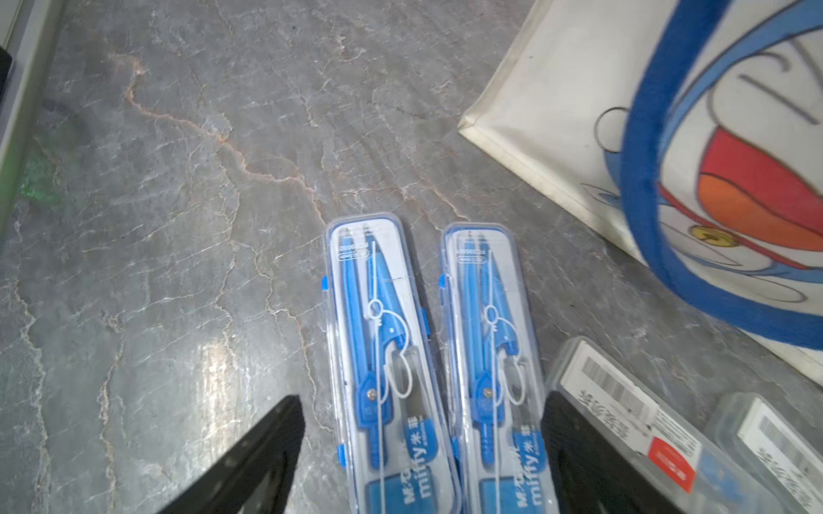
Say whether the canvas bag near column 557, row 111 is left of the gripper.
no
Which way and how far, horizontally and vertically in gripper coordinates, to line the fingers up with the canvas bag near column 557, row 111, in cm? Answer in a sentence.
In the end effector's frame, pointing the fingers straight at the canvas bag near column 557, row 111 calls for a shift of 8.4 cm to the right and 7.9 cm up.
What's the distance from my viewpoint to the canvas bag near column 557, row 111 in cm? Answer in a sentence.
In camera coordinates, the canvas bag near column 557, row 111 has a depth of 17.9 cm.
